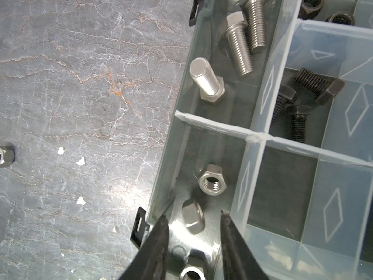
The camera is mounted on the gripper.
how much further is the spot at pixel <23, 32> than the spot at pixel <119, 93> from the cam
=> 2.7 centimeters.
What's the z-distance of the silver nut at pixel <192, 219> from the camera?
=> 15.2 centimeters.
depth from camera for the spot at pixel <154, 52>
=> 17.4 centimeters.
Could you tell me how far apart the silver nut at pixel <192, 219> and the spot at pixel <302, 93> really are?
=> 15.0 centimeters.
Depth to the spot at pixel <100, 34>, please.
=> 18.7 centimeters.
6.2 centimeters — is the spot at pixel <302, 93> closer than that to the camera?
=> No.
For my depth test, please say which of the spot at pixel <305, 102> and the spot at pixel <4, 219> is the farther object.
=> The spot at pixel <4, 219>.
